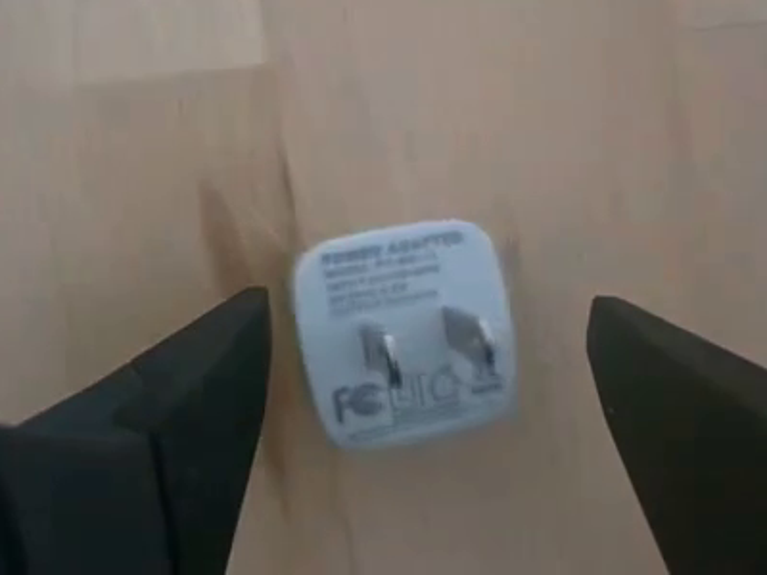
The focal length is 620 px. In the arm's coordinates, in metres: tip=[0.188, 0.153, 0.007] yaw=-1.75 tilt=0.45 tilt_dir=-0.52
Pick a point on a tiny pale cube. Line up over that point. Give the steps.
Tiny pale cube: pixel (401, 330)
Spot straight below the gripper: (446, 335)
Offset right in the picture ≈ -0.011 m
Offset up in the picture ≈ 0.002 m
Picture right, in the arm's axes = (cos(yaw), sin(yaw)) = (cos(-1.75), sin(-1.75)) = (-0.178, -0.984)
Picture up, in the arm's axes = (-sin(yaw), cos(yaw)) = (0.984, -0.178)
Move = offset right × picture right + offset up × picture up = -0.011 × (-0.178, -0.984) + 0.002 × (0.984, -0.178) = (0.004, 0.010) m
New position = tip + move = (0.188, 0.153) + (0.004, 0.010) = (0.192, 0.163) m
Length of the move = √(0.004² + 0.010²) = 0.011 m
Already lined up (within 0.02 m)? 0.011 < 0.02, so yes
